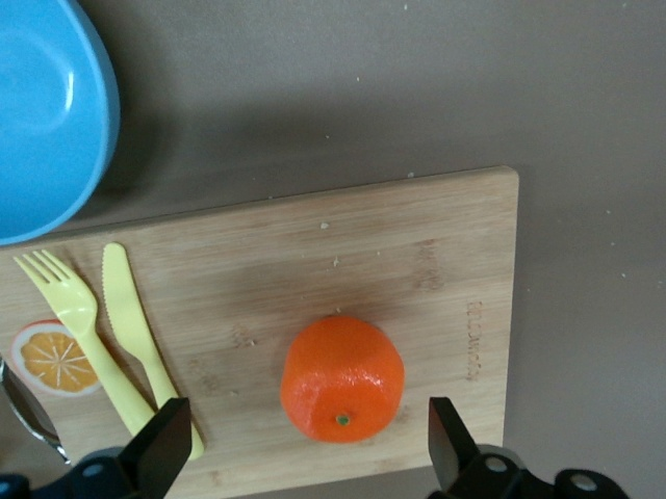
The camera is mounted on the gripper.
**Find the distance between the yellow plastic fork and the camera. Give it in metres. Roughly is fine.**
approximately 0.24 m

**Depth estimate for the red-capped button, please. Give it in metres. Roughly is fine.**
can't see any red-capped button

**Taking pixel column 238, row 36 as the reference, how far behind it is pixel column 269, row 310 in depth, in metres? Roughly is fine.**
approximately 0.05 m

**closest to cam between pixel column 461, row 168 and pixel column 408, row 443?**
pixel column 461, row 168

